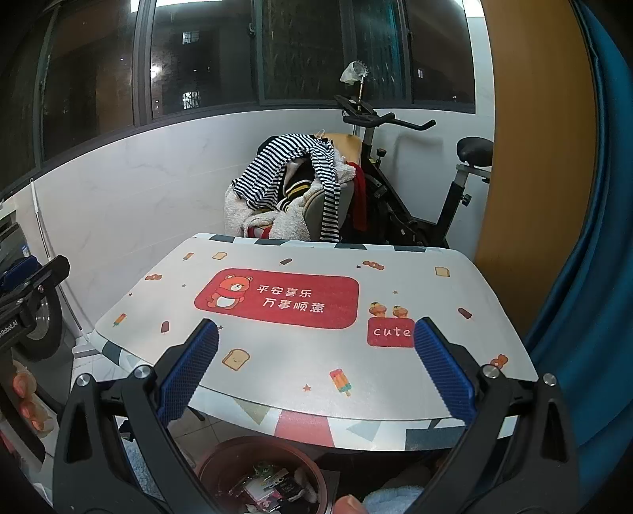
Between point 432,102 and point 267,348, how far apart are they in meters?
1.505

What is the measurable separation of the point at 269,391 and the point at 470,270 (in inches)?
22.71

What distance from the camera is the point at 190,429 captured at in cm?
62.3

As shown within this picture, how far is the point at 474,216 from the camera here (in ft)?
3.528

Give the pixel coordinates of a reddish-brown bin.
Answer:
(214, 455)

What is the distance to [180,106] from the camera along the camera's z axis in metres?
1.037

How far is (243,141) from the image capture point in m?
1.203

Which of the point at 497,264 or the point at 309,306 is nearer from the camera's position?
the point at 309,306

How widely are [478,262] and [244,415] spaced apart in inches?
28.22

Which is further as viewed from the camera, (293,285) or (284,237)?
(284,237)

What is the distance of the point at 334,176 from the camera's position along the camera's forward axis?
971mm

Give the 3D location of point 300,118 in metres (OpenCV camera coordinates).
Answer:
(-0.103, -0.838, 1.340)

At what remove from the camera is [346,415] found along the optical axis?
286 millimetres

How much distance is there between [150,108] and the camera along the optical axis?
92.6cm

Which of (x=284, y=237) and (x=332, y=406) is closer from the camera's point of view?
(x=332, y=406)

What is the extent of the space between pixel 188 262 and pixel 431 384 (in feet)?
2.328

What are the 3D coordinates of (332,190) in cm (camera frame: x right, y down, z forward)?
(6.0, -24.4, 92.8)

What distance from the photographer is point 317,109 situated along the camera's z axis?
137.9cm

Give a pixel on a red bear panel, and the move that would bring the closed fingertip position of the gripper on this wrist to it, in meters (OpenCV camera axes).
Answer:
[277, 297], offset (-0.090, 0.061, 0.408)
